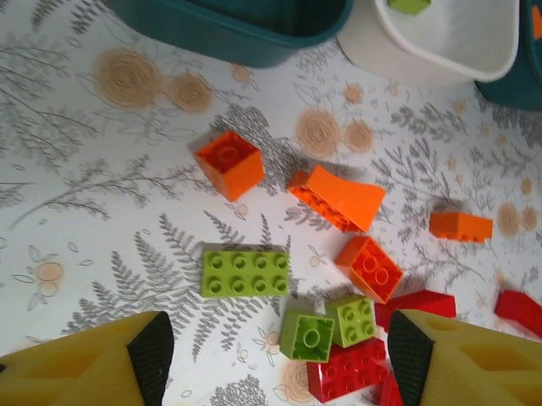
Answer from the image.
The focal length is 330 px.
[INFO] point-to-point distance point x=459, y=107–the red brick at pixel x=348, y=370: 287 mm.
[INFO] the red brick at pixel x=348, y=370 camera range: 248 mm.
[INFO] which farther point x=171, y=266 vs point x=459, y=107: Point x=459, y=107.
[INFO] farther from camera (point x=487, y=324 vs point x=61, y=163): Point x=487, y=324.
